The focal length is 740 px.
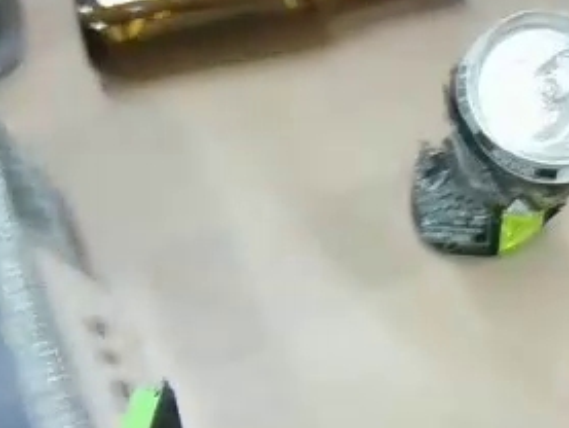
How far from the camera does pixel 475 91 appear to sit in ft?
0.72

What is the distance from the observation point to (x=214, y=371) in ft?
1.00

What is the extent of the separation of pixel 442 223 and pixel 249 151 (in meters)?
0.10

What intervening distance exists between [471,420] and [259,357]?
93 millimetres

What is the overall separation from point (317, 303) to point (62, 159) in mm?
138

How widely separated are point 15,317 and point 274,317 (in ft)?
0.36

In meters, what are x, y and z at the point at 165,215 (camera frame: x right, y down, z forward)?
(-0.054, 0.001, 0.333)

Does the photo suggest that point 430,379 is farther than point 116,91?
No

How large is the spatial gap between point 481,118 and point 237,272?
14.4cm

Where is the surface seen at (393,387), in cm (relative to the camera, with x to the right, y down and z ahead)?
(4.5, 7.2, 30.2)

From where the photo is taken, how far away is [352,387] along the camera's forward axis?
0.992 feet

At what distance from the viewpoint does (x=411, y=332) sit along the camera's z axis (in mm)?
313

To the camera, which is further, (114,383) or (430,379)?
(430,379)

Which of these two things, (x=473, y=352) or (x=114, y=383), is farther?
(x=473, y=352)

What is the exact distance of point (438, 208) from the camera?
12.32 inches

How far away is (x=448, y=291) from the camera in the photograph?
320mm

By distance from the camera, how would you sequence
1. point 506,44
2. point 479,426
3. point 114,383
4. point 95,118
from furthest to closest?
point 95,118, point 479,426, point 114,383, point 506,44

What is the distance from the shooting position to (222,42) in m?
0.34

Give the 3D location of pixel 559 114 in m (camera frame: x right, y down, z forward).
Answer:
(0.082, -0.030, 0.212)

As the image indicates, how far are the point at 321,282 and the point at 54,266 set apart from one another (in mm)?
118

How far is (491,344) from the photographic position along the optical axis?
31.0 centimetres

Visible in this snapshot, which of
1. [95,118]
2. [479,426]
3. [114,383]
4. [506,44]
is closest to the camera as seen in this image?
[506,44]

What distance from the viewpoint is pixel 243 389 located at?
0.30 meters
